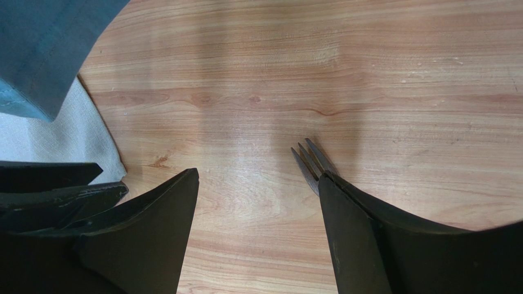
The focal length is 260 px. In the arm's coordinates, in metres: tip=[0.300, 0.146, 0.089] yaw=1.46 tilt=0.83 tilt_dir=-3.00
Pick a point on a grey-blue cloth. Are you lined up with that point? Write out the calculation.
Grey-blue cloth: pixel (51, 29)
Spot straight below the gripper: (281, 159)
Error right in the image ≈ -0.095 m
Error up in the image ≈ 0.078 m
Image right, in the arm's axes = (cos(yaw), sin(yaw)) = (cos(1.46), sin(1.46)) = (0.111, 0.994)
Image up, in the arm's axes = (-sin(yaw), cos(yaw)) = (-0.994, 0.111)
Move = error right · image right + error up · image up = -0.095 · (0.111, 0.994) + 0.078 · (-0.994, 0.111) = (-0.088, -0.086) m
Target = tip + move = (0.300, 0.146) + (-0.088, -0.086) = (0.212, 0.060) m
Length of the move = √((-0.088)² + (-0.086)²) = 0.123 m
Lined up (within 0.02 m)? 0.123 ≥ 0.02, so no
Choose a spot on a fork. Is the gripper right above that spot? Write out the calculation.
Fork: pixel (313, 170)
Spot straight below the gripper: (281, 159)
Error right in the image ≈ 0.026 m
Error up in the image ≈ -0.008 m
Image right, in the arm's axes = (cos(yaw), sin(yaw)) = (cos(1.46), sin(1.46)) = (0.111, 0.994)
Image up, in the arm's axes = (-sin(yaw), cos(yaw)) = (-0.994, 0.111)
Move = error right · image right + error up · image up = 0.026 · (0.111, 0.994) + (-0.008) · (-0.994, 0.111) = (0.011, 0.025) m
Target = tip + move = (0.300, 0.146) + (0.011, 0.025) = (0.311, 0.171) m
Length of the move = √(0.011² + 0.025²) = 0.027 m
Lined up (within 0.02 m)? 0.027 ≥ 0.02, so no
